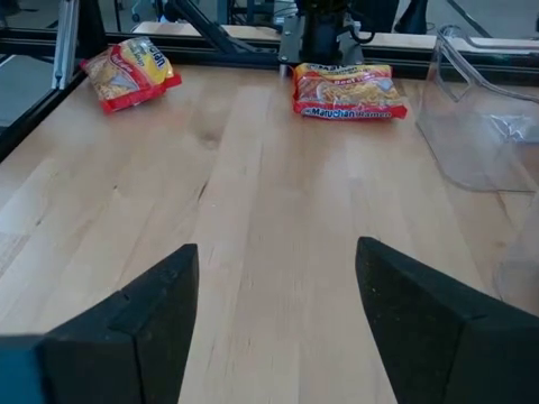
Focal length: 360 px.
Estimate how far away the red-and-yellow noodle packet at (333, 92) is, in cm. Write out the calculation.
Real span ≈ 12.7 cm
Endpoints: (294, 92), (398, 92)
Apparent span = 398 − 294 = 104 px
Depth = focal length × real span / apparent span = 360 × 12.7 / 104 = 44.0 cm
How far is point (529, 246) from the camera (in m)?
0.285
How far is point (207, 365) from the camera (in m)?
0.234
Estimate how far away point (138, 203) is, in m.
0.346
